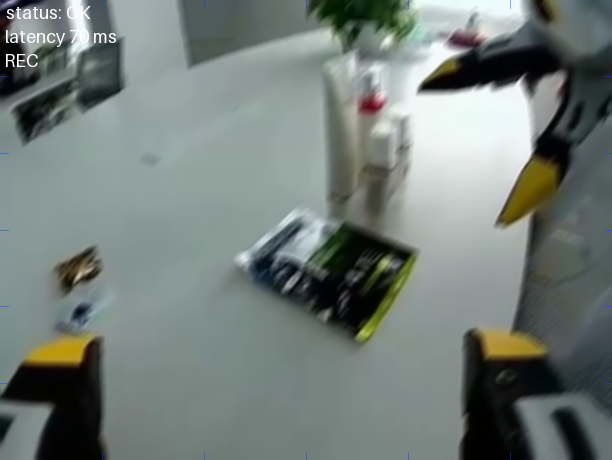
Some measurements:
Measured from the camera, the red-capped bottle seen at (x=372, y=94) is 33.3 centimeters away.
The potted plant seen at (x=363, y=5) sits 87.9 centimeters from the camera.
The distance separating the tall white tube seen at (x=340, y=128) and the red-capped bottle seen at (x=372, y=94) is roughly 7.0 centimeters.
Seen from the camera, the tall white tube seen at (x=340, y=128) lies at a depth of 30.6 centimeters.
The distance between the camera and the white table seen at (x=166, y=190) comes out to 45.9 centimeters.
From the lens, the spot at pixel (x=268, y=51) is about 119.7 centimeters away.
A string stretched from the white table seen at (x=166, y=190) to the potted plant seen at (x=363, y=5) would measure 90.0 centimeters.
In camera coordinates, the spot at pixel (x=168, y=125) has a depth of 65.4 centimeters.
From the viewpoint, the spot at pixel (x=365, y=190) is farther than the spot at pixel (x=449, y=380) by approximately 10.9 centimeters.
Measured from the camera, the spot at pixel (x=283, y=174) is 47.0 centimeters away.
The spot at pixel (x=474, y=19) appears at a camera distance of 123.8 centimeters.
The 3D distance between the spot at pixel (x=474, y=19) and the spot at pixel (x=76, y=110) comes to 272.1 centimeters.
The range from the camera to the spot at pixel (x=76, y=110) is 188.2 centimeters.
